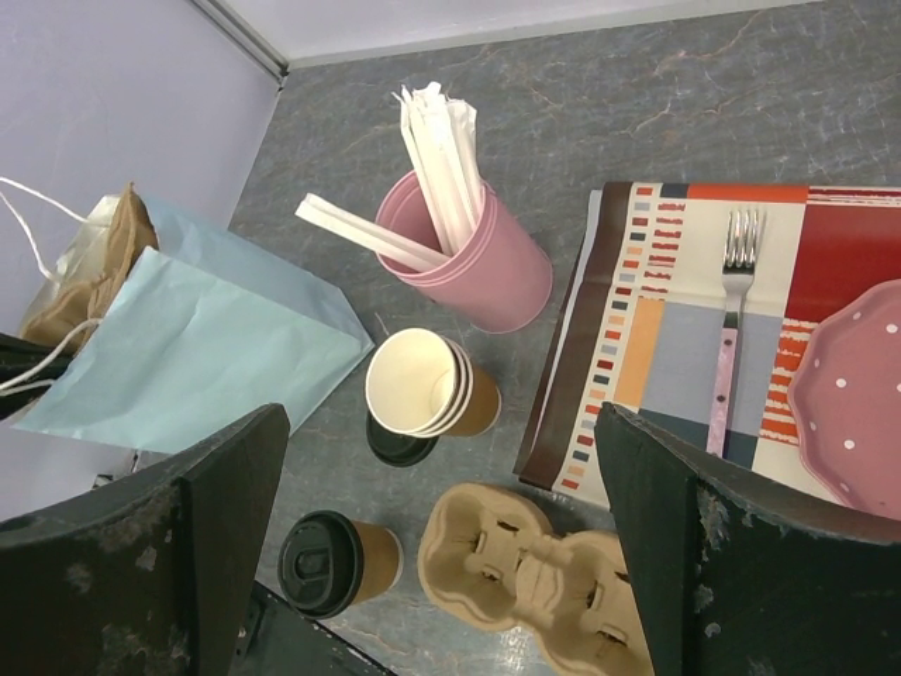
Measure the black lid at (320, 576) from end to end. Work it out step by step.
Actual size ≈ 8.7 cm
Opposite edges: (320, 511), (320, 618)
Size in pixels = 618 − 511 = 107 px
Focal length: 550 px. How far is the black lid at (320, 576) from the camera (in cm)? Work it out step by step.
Distance from the camera = focal length × actual size / size in pixels = 550 × 8.7 / 107 = 44.7 cm
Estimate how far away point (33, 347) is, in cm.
42.7
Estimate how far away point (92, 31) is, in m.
0.722
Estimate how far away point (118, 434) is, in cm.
52.4
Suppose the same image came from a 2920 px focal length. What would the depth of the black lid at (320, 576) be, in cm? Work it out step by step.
Distance from the camera = focal length × actual size / size in pixels = 2920 × 8.7 / 107 = 237.4 cm
